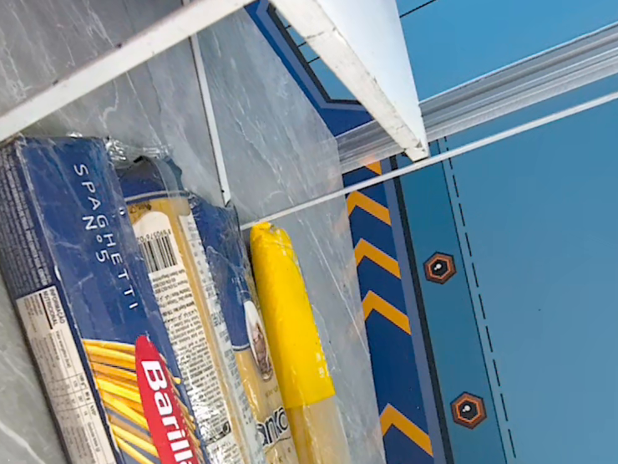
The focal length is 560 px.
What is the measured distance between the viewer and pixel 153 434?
0.798 feet

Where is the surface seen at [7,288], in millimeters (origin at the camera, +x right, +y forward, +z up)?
(-138, 236, -24)

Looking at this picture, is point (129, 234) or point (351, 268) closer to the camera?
point (129, 234)

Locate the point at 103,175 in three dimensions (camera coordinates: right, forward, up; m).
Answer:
(-0.104, 0.276, 0.026)

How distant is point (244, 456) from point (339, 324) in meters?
0.38

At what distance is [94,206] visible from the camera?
258 millimetres

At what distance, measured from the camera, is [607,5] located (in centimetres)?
82.6

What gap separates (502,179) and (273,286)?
0.52 metres

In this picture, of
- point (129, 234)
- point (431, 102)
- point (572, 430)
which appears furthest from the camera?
point (431, 102)

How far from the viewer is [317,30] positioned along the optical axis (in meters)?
0.21

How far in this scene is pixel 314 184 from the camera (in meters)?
0.74

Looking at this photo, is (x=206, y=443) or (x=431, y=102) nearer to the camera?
(x=206, y=443)

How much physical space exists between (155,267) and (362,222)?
0.64m

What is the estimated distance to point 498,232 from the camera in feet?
2.81

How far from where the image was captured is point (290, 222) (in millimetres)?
617

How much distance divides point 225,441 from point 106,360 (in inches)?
4.33

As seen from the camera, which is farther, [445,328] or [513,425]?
[445,328]

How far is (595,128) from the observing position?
857mm

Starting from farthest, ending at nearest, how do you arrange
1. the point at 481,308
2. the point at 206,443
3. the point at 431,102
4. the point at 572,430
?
the point at 431,102 > the point at 481,308 > the point at 572,430 > the point at 206,443

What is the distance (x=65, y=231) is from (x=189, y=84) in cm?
26.3

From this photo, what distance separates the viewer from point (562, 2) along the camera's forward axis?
80.7 centimetres

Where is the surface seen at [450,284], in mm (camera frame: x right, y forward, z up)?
(198, 859, -77)

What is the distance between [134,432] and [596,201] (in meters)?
0.75
